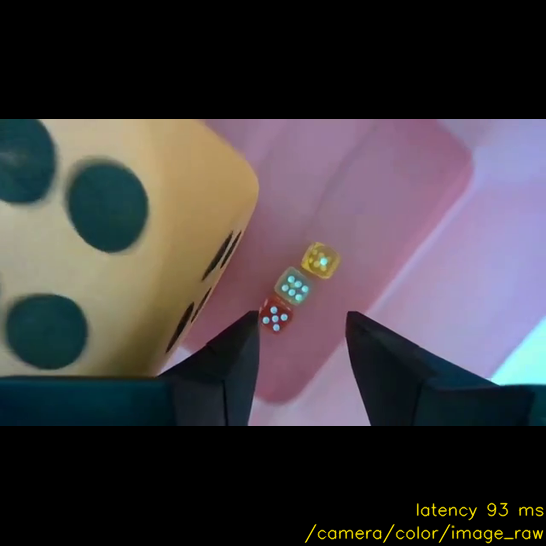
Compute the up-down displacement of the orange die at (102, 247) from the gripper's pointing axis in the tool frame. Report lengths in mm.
41 mm up
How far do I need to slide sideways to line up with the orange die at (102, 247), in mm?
46 mm to the left
